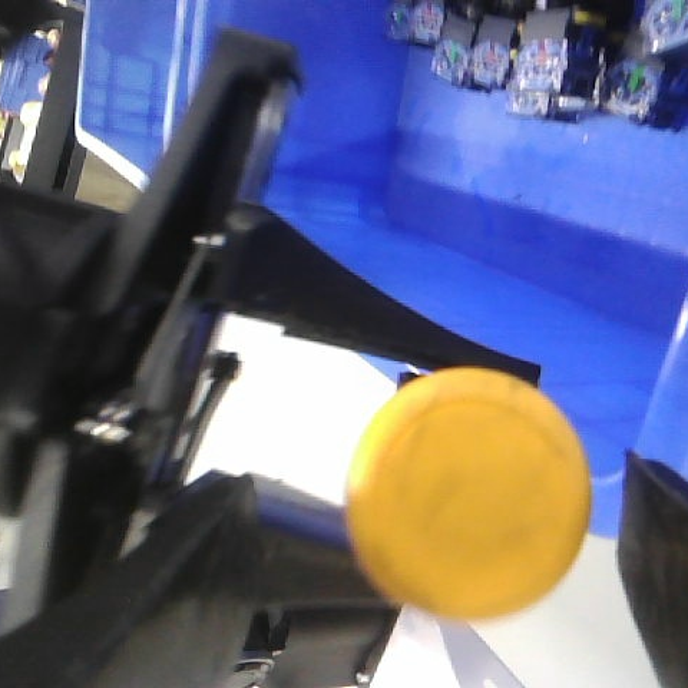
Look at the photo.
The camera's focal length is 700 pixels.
Find the gripper-frame vertical offset from the pointing axis to the yellow cap at (467,515). (in metres) Count down as positive.
Answer: -0.007
How far left or right should I steer the arm to line up with the yellow cap at (467,515)? (in metres) Positive means left.
Answer: -0.004
